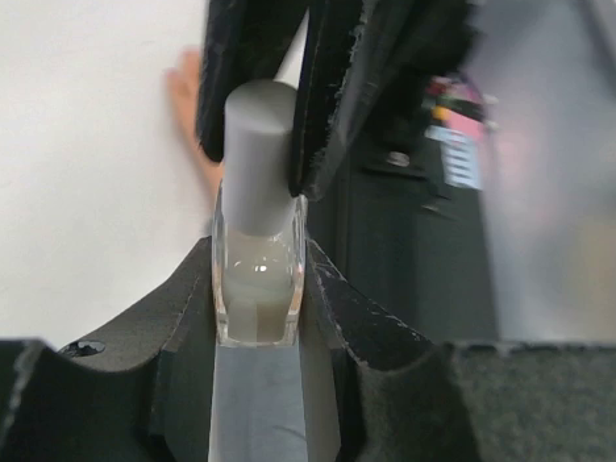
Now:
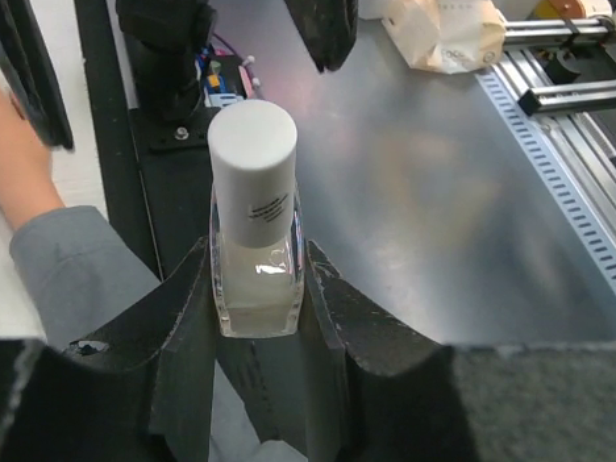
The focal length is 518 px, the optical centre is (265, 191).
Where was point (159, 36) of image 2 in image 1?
[410, 52]
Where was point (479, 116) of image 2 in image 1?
out of view
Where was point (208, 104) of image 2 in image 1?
[429, 135]
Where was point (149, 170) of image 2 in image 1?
[355, 188]
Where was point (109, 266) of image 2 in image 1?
hidden
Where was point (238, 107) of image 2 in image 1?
moved
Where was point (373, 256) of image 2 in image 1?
hidden
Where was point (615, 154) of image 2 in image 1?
out of view
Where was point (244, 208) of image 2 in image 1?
moved
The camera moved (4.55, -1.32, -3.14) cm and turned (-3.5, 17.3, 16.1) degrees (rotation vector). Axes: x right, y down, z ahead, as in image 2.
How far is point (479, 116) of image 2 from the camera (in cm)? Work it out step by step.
Same point in image 1: out of view, so can't triangulate
Depth by eye ≈ 65.2 cm
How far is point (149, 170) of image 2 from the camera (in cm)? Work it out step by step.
Same point in image 1: (355, 188)
Lens distortion: small
With the camera's turn undone = (355, 188) rotated by (3.5, -17.3, -16.1) degrees = (191, 154)
Shift in x = 191 - 149 = 42 px
Pixels from centre = 191 - 265 = -74 px
Depth = (focal length × move right - pixels from centre × move ahead) / shift = (518 × 4.55 - (-74) × (-3.14)) / 42 = (2356.9 - 232.36) / 42 = 2124.54 / 42 = 50.6 cm
